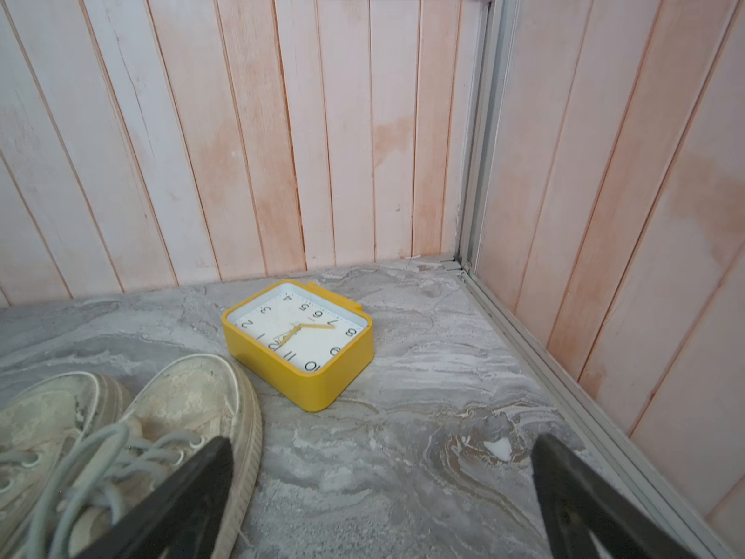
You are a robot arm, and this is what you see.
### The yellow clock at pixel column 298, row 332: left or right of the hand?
left

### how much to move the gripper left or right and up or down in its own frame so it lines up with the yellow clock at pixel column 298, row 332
left 8.9 cm; down 10.2 cm

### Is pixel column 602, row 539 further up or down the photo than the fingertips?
down

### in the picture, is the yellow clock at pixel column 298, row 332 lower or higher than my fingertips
higher

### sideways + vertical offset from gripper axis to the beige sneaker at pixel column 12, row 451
left 23.6 cm; down 9.3 cm

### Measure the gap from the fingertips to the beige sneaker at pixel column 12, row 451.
26.2 cm

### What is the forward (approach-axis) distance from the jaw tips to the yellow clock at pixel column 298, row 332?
19.6 cm

